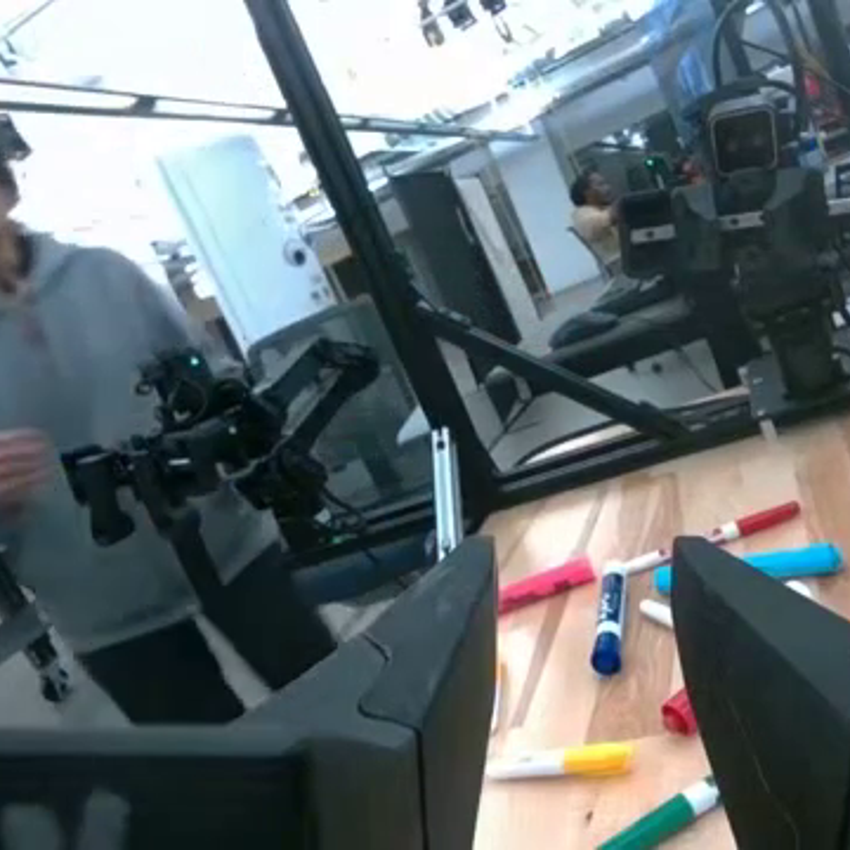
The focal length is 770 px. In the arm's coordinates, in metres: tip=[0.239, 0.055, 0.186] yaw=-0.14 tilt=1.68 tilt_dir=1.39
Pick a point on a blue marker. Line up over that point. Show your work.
Blue marker: pixel (610, 610)
Spot straight below the gripper: below the image
Offset right in the image ~ -0.012 m
Offset up in the image ~ 0.357 m
Image right, in the arm's axes = (cos(yaw), sin(yaw)) = (cos(-0.14), sin(-0.14)) = (0.990, -0.140)
Image up, in the arm's axes = (-sin(yaw), cos(yaw)) = (0.140, 0.990)
Move = offset right * image right + offset up * image up = -0.012 * (0.990, -0.140) + 0.357 * (0.140, 0.990) = (0.038, 0.355) m
Target = tip + move = (0.239, 0.055) + (0.038, 0.355) = (0.277, 0.410) m
Length of the move = sqrt(0.038**2 + 0.355**2) = 0.357 m
Lined up before the move (within 0.02 m)? 0.357 >= 0.02, so no
